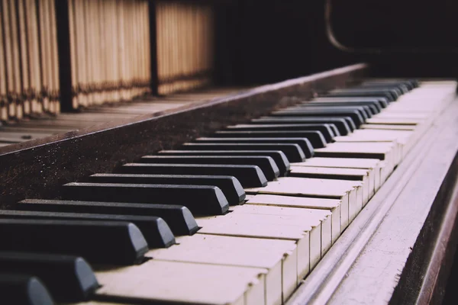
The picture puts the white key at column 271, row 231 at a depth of 421 mm.
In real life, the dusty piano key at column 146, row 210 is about 80 mm long.
